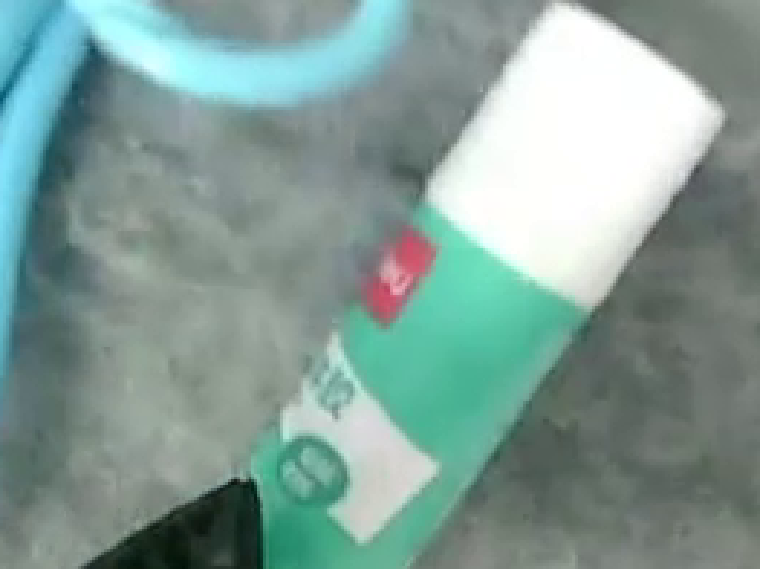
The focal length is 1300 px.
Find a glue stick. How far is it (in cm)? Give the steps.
Pixel: (432, 382)
Edges: (327, 344), (492, 455)
Size in the image = sqrt((492 - 327)^2 + (455 - 344)^2) = 199 px
Actual size ≈ 2.1 cm
Distance = focal length * actual size / size in the image = 1300 * 2.1 / 199 = 13.7 cm
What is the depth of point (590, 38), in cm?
12.1
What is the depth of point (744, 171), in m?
0.136
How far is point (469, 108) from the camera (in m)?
0.136
